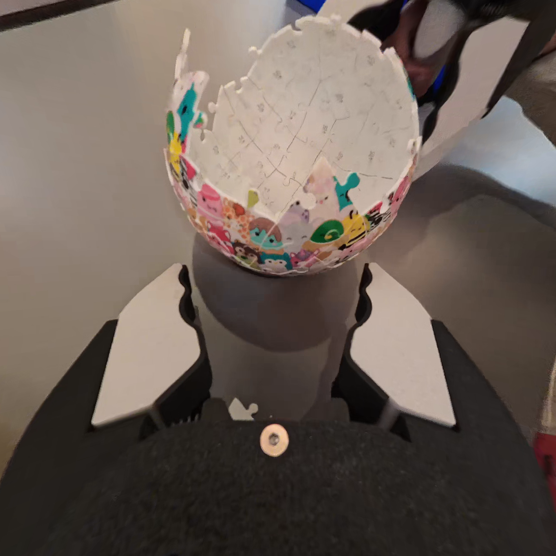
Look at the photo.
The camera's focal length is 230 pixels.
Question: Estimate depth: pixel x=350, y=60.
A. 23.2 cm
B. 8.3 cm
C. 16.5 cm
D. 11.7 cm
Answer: D

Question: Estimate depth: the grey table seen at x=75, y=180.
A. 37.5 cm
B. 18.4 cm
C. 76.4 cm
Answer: B

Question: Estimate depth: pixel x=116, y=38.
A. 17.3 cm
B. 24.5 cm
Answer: B

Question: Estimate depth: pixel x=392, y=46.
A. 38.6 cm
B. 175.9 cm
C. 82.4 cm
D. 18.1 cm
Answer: D

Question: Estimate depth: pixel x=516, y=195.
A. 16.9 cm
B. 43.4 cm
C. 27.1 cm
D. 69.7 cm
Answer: C

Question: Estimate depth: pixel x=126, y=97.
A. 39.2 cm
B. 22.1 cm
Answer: B

